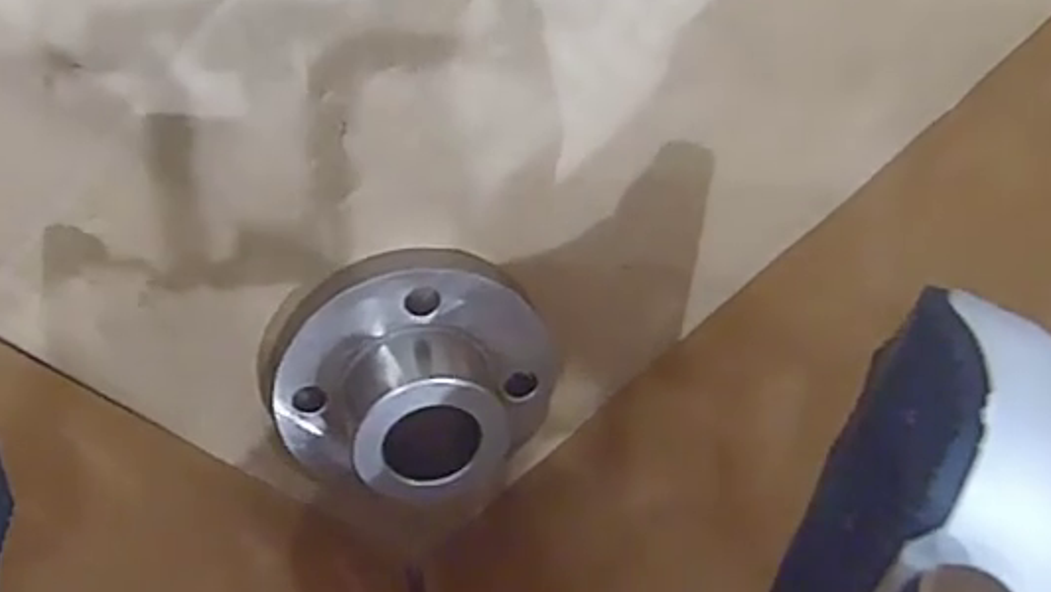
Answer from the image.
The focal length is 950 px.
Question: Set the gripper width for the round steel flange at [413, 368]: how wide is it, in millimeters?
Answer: For the round steel flange at [413, 368], the width is 66 mm.

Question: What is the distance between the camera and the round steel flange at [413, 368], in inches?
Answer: The round steel flange at [413, 368] sits 8.0 in from the camera.

